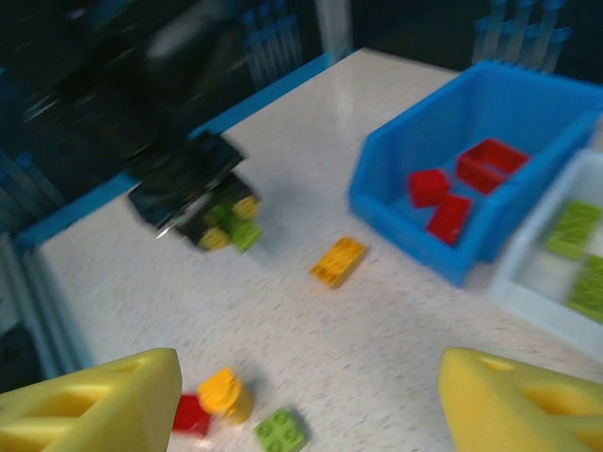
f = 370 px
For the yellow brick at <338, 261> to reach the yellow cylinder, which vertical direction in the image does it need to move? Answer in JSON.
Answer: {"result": "down"}
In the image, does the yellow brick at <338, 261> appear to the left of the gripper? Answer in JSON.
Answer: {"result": false}
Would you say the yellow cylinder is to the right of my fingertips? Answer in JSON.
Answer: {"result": false}
